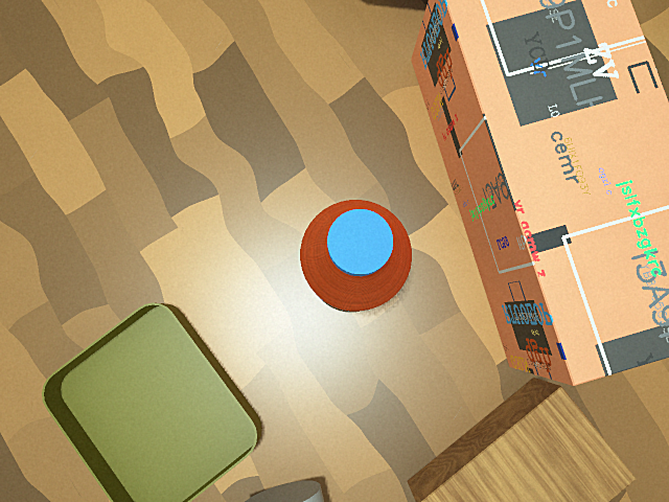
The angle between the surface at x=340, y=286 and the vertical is 28 deg.
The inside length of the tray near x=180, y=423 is 12.9 cm.
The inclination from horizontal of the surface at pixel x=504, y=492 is 0 deg.
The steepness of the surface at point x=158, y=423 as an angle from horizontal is 0 deg.
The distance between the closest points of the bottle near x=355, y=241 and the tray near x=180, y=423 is 9.1 cm.
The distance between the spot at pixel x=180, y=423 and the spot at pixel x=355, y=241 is 24.2 cm.
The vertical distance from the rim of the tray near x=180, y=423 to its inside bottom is 2.3 cm.
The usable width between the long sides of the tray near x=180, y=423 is 10.8 cm.
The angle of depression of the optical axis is 83 deg.
